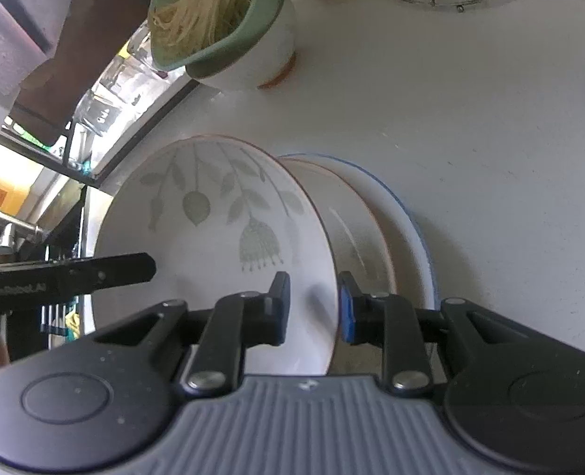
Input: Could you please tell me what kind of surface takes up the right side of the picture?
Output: It is a smooth, light grey countertop or tabletop.
Input: Which of pixel column 234, row 439 and pixel column 473, row 72 is at the front, depth-wise? Return JSON.
Output: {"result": "pixel column 234, row 439"}
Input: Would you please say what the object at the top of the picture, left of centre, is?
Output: A green and white bowl.
Input: camera to the white counter @ column 492, row 165 distance pls
Answer in millimeters. Return JSON.
Output: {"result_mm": 178}
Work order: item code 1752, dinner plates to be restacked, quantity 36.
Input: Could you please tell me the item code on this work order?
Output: The item code is 1752.
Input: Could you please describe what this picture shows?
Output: A black gripper is at a tilted white plate with a leaf pattern, with other dishes behind it and a bowl holding something stringy nearby.
